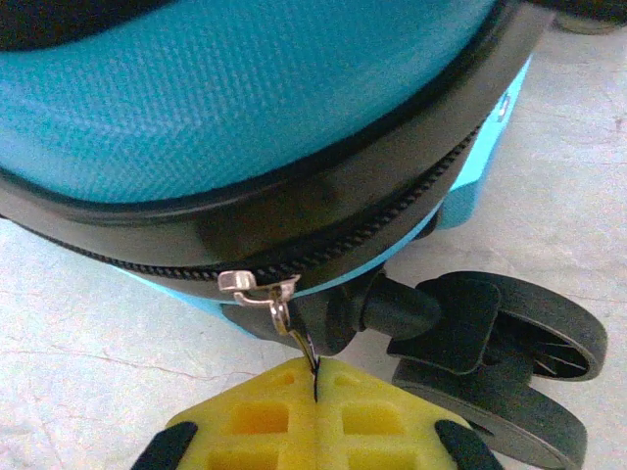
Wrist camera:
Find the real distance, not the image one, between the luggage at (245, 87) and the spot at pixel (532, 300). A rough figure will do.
Roughly 107 mm.
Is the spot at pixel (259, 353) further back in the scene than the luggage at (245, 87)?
Yes.
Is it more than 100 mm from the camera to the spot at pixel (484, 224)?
Yes.
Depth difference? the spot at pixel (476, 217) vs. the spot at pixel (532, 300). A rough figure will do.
Roughly 78 mm.
